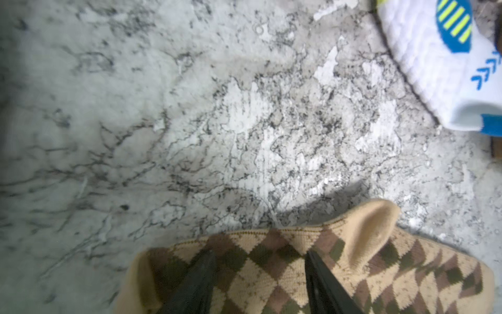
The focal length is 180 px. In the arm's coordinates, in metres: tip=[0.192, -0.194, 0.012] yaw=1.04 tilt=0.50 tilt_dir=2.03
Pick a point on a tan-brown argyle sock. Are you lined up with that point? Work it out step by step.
Tan-brown argyle sock: at (272, 272)
Spot straight below the gripper: (256, 259)
Error right in the picture ~ 0.008 m
Error up in the picture ~ -0.008 m
Picture right, in the arm's axes = (cos(yaw), sin(yaw)) = (cos(1.04), sin(1.04)) = (0.506, 0.862)
Picture up, in the arm's axes = (-sin(yaw), cos(yaw)) = (-0.862, 0.506)
Move = error right * picture right + error up * picture up = 0.008 * (0.506, 0.862) + (-0.008) * (-0.862, 0.506) = (0.011, 0.003) m
New position = tip + move = (0.192, -0.194) + (0.011, 0.003) = (0.203, -0.191) m
Length of the move = sqrt(0.011**2 + 0.003**2) = 0.011 m
Lined up (within 0.02 m)? 0.011 < 0.02, so yes
